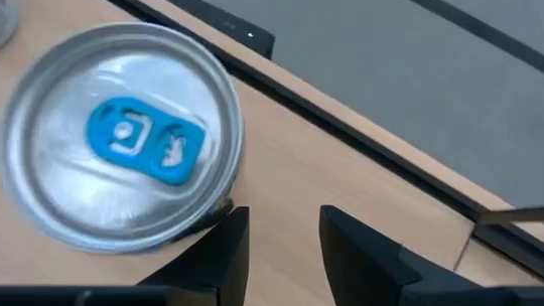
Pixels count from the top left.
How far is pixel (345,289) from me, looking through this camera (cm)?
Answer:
8.6 centimetres
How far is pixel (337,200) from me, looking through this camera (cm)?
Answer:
20.8 centimetres
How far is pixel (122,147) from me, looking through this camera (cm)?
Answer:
9.1 centimetres
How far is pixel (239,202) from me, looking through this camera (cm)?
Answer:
20.2 centimetres
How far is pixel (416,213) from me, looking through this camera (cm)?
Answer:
21.0 centimetres
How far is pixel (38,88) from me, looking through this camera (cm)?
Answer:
8.8 centimetres
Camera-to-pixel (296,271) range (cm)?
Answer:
19.5 centimetres
